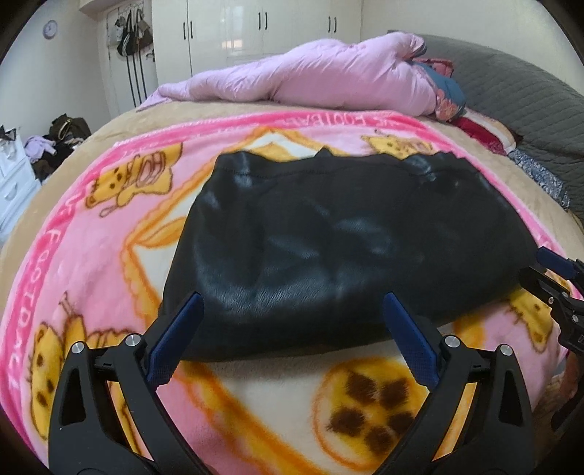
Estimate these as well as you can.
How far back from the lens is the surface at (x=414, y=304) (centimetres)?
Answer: About 13.7 centimetres
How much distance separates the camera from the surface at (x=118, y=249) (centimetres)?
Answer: About 22.2 centimetres
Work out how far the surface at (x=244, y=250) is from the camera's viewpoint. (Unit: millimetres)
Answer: About 172 millimetres
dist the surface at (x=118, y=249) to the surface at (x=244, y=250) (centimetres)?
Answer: About 19.0 centimetres
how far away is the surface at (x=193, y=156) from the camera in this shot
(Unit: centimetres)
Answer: About 38.4 centimetres
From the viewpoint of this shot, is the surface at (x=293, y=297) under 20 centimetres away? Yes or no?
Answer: Yes
